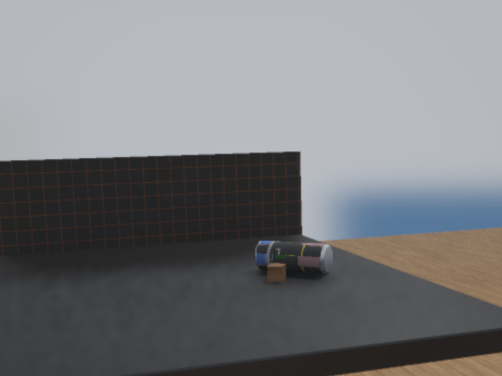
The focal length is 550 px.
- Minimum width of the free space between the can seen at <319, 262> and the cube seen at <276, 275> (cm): 3.0
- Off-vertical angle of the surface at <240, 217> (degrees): 0
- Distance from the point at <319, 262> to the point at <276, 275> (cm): 7.9
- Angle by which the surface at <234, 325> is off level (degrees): 0
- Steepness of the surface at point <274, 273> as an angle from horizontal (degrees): 90
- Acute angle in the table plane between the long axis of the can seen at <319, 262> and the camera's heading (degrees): 61
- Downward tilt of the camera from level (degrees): 3
